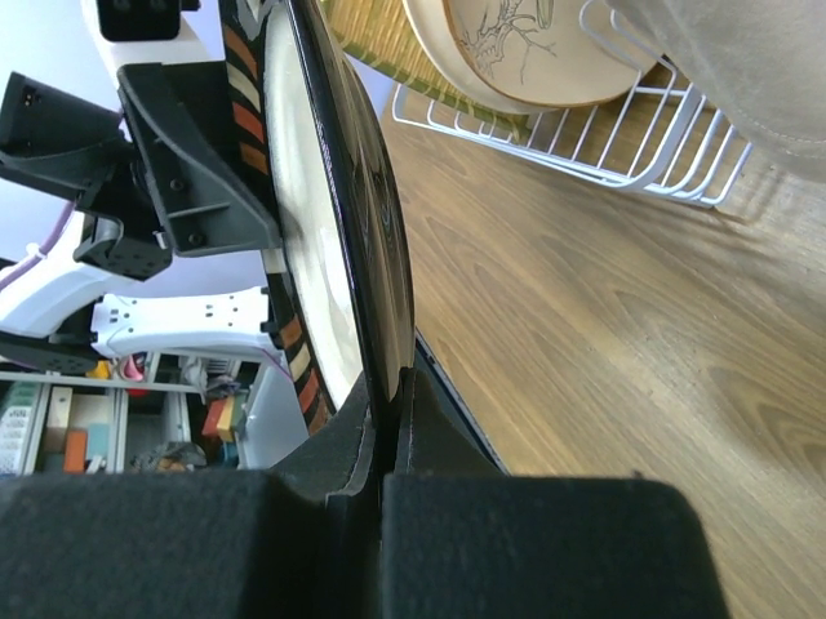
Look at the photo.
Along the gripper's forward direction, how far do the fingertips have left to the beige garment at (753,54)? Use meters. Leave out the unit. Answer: 0.059
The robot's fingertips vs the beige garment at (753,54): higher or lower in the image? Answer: lower
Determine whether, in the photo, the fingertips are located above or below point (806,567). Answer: above
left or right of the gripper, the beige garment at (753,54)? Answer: right
